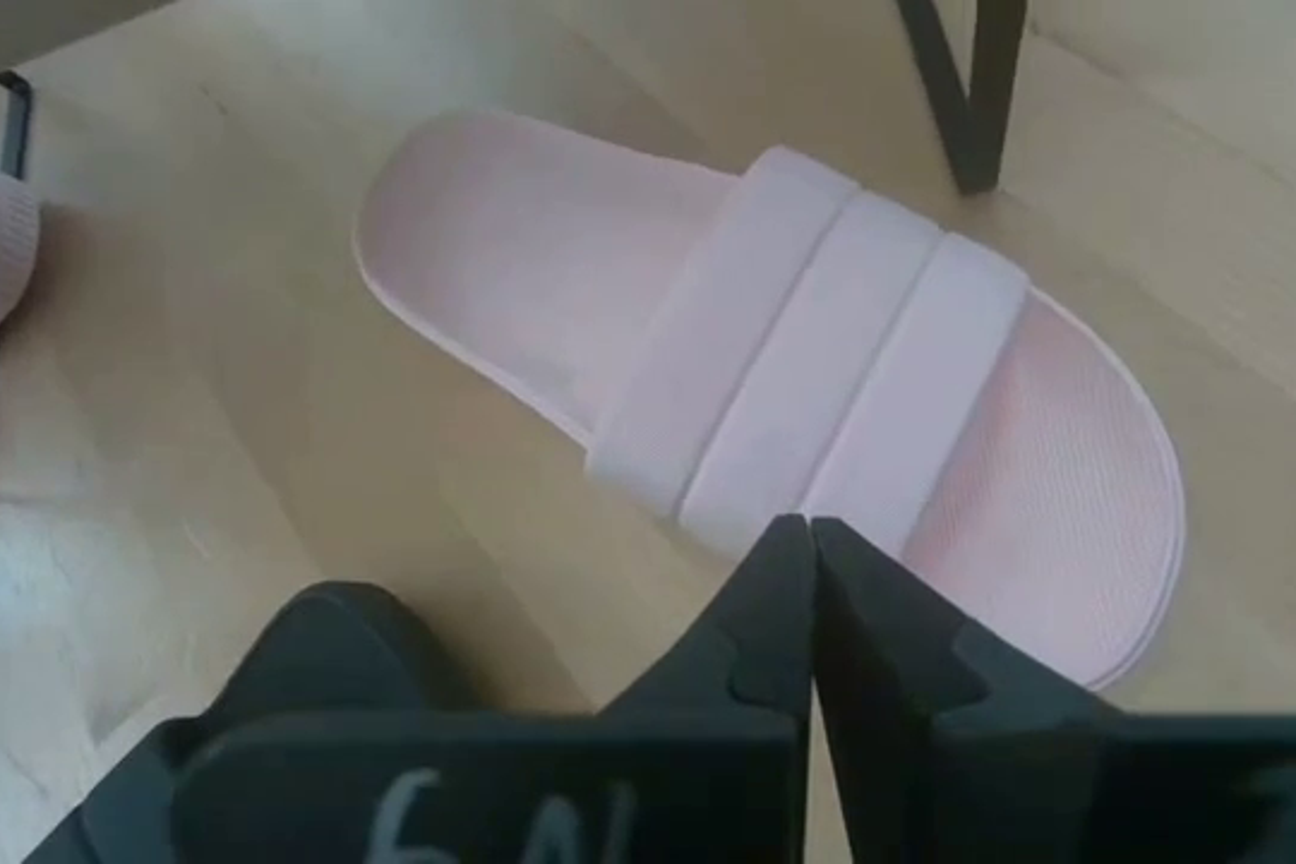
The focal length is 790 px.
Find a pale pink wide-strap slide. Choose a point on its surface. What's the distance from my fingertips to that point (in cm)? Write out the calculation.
Where the fingertips would meet: at (821, 569), depth ≈ 10.9 cm
Pale pink wide-strap slide: at (795, 394), depth ≈ 17.0 cm
Forward = object depth - fingertip depth = 17.0 - 10.9 = 6.1 cm
Right of the fingertips ≈ 0.0 cm
Down from the fingertips ≈ -2.7 cm
Total distance = √(forward² + right² + down²) = √(6.1² + 0.0² + (-2.7)²) = 6.7 cm
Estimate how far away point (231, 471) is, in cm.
27.3
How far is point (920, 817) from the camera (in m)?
0.064
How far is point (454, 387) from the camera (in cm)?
25.7
